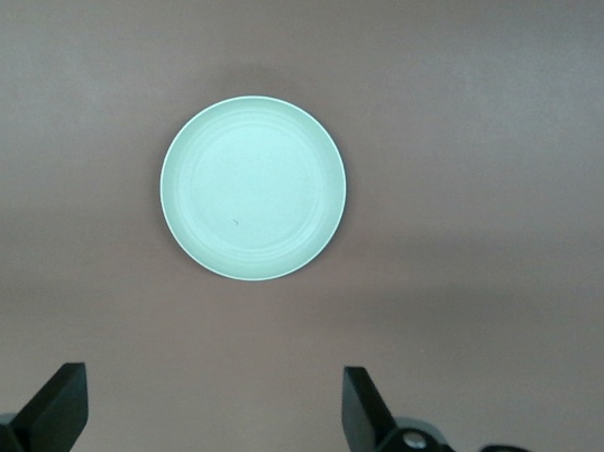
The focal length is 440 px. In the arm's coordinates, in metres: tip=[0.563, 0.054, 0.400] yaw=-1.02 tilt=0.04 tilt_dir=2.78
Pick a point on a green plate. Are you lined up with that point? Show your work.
Green plate: pixel (253, 192)
Spot straight below the gripper: (246, 219)
Gap right in the image: about 0.009 m
Gap up in the image: about 0.036 m
Image right, in the arm's axes = (cos(yaw), sin(yaw)) = (cos(-1.02), sin(-1.02)) = (0.523, -0.852)
Image up, in the arm's axes = (-sin(yaw), cos(yaw)) = (0.852, 0.523)
Move = gap right * image right + gap up * image up = 0.009 * (0.523, -0.852) + 0.036 * (0.852, 0.523) = (0.035, 0.011) m
Goal = tip + move = (0.563, 0.054) + (0.035, 0.011) = (0.598, 0.065) m
Distance to move = sqrt(0.035^2 + 0.011^2) = 0.037 m
Lined up (within 0.02 m)? 0.037 >= 0.02, so no
